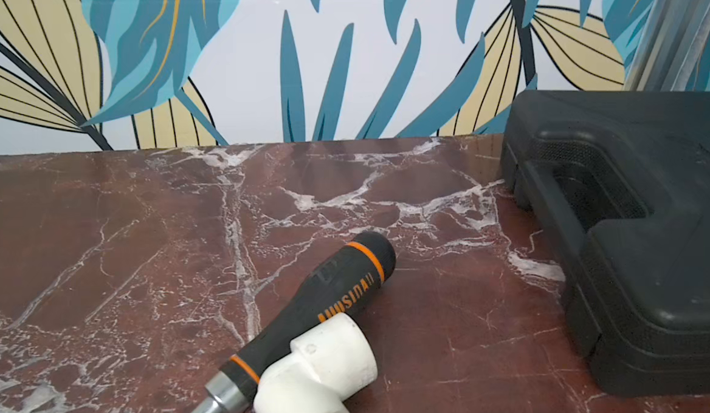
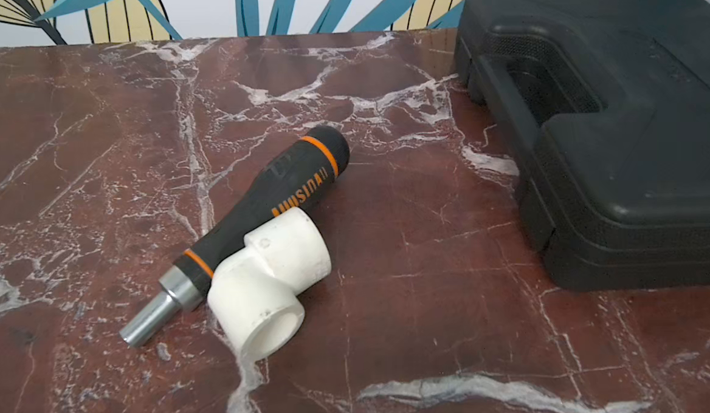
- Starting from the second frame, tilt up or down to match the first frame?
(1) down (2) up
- 2
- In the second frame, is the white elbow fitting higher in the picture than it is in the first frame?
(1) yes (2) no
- 1
